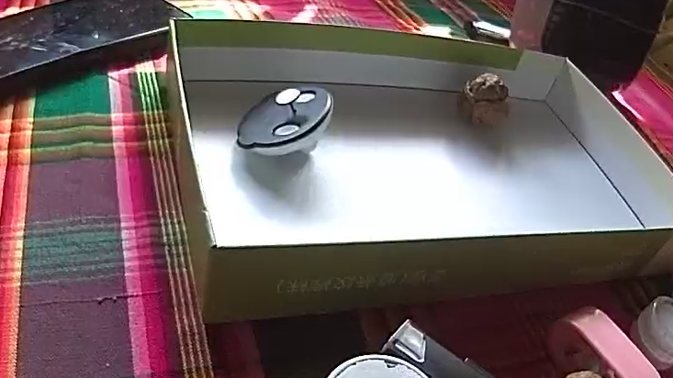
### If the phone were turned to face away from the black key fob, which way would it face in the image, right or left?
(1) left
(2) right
(1)

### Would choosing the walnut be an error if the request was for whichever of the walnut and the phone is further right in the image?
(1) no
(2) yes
(1)

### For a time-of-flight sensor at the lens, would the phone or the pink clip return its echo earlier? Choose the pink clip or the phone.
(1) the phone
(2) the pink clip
(2)

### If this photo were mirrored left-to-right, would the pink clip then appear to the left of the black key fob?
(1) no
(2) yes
(2)

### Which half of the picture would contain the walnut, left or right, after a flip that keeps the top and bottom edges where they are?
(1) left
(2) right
(1)

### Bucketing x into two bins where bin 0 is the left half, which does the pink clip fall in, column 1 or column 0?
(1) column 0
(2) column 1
(2)

